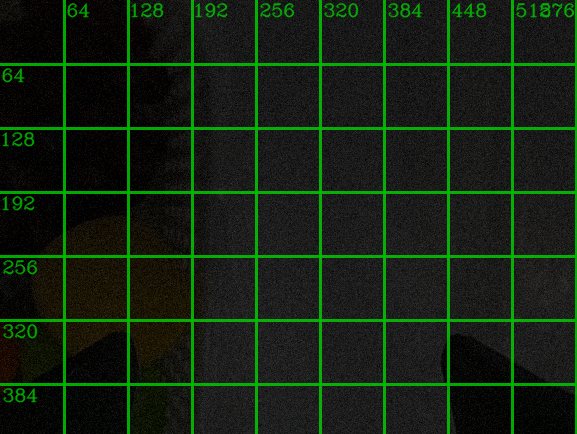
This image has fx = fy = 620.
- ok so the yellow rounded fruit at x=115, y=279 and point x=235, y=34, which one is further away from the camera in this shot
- point x=235, y=34
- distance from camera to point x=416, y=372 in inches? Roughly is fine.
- Looks like 15 inches.
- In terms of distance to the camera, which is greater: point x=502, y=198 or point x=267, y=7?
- Point x=502, y=198 is the more distant one.
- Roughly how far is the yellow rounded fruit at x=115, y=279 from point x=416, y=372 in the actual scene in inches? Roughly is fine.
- I'd say 9 inches.
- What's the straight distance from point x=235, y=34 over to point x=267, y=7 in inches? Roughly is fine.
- approx 1 inch
